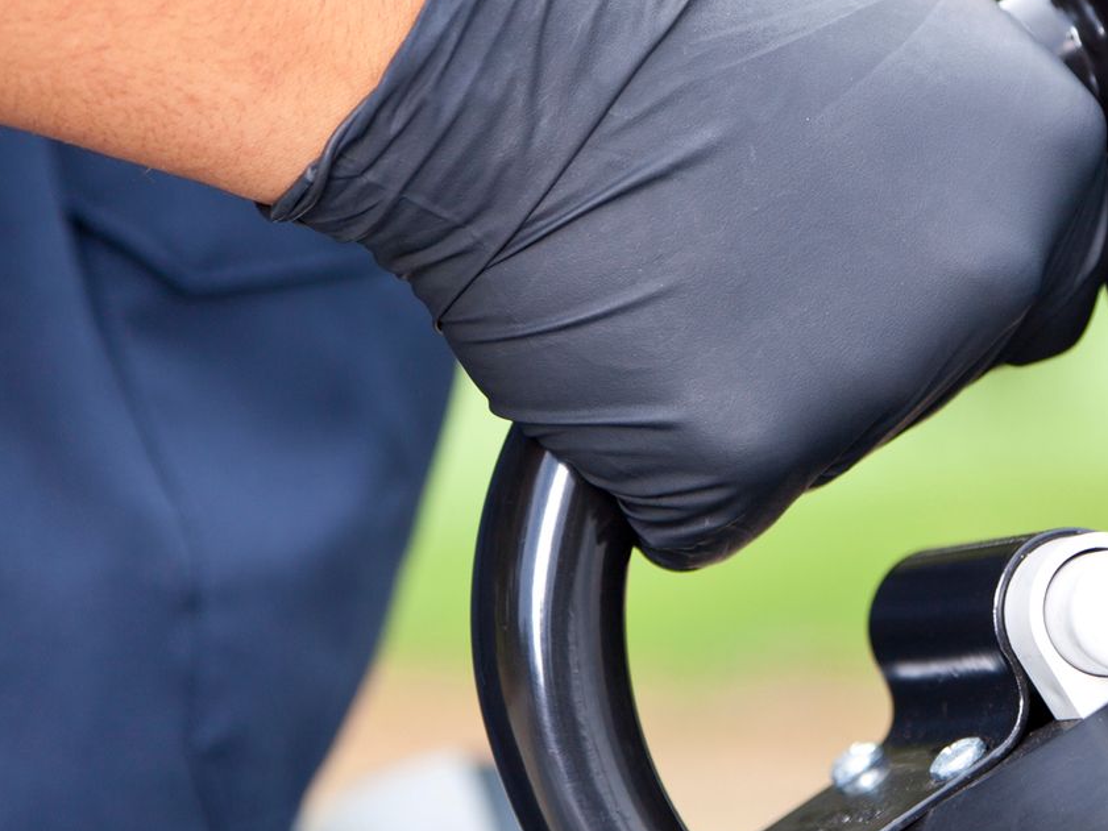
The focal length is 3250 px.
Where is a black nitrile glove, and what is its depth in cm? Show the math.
Position in the image: (712, 196)
Edges: (348, 120), (1099, 279)
Apparent span = √((1099 - 348)² + (279 - 120)²) = 768 px
Physical span ≈ 13.2 cm
Depth = focal length × physical span / apparent span = 3250 × 13.2 / 768 = 55.9 cm
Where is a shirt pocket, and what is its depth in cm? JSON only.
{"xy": [264, 458], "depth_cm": 72.7}
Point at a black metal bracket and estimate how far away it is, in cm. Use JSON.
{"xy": [926, 593], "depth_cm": 54.1}
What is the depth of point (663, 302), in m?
0.553
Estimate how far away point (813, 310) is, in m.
0.557
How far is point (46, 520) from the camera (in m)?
0.684
